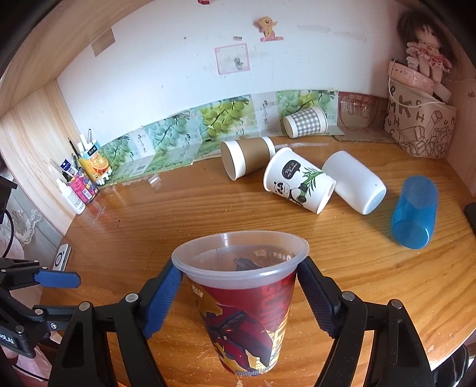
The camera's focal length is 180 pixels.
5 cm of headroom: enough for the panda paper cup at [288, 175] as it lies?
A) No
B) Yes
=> A)
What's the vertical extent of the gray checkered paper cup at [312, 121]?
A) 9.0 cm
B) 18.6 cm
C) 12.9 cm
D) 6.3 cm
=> D)
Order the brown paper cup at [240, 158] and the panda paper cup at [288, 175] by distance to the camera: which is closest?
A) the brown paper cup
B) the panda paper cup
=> B)
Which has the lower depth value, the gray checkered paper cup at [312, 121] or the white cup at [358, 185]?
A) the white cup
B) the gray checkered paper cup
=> A)
